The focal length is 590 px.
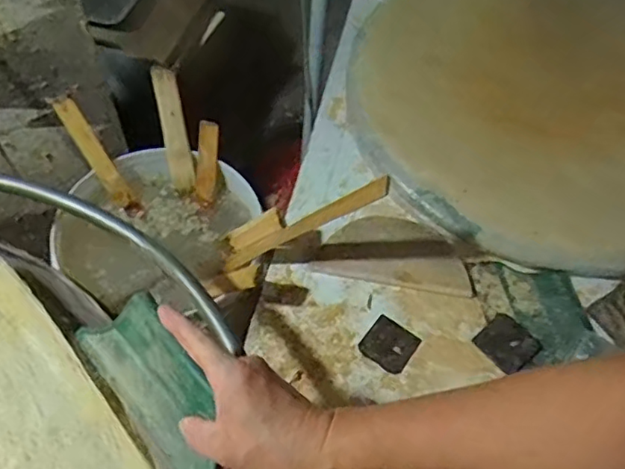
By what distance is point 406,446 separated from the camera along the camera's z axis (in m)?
0.378

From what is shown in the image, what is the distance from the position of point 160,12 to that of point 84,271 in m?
0.664

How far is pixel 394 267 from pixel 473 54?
1.773 ft

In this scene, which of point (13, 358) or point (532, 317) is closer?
point (13, 358)

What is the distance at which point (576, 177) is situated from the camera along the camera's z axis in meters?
0.837

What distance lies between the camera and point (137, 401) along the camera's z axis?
0.463 m

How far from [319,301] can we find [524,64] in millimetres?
598

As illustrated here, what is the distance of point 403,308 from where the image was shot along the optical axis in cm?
77.9

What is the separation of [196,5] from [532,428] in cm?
119.1

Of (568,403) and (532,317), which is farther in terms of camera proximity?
(532,317)

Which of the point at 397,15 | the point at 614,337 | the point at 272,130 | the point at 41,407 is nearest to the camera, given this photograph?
the point at 41,407

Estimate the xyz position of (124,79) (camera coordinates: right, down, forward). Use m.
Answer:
(-0.395, -0.325, 1.231)

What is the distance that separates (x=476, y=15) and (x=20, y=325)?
35.94 inches

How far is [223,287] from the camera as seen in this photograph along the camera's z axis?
756 mm

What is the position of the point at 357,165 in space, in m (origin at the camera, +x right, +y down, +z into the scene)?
(0.070, -0.108, 0.925)

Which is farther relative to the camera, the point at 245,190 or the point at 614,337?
the point at 245,190

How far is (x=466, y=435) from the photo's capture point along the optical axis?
1.224ft

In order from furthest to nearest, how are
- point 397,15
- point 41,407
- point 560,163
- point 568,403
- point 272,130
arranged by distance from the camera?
point 272,130 > point 397,15 > point 560,163 > point 41,407 > point 568,403

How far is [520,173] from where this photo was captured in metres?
0.864

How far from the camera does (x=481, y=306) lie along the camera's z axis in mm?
778

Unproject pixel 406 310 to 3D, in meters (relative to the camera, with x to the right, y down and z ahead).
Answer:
(0.123, 0.099, 0.777)

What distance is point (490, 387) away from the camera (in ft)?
1.273

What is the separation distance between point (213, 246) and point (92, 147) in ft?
0.724
